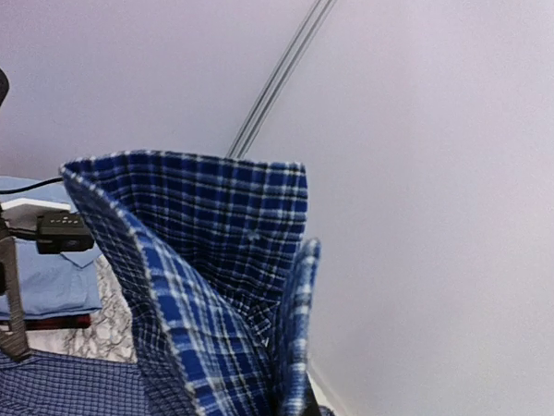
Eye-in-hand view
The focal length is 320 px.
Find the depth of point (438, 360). Approximately 42.1 centimetres
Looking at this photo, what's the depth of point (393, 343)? Approximately 47.9 centimetres
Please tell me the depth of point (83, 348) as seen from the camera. Approximately 36.0 centimetres
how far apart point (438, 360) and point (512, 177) Approximately 30.2 centimetres
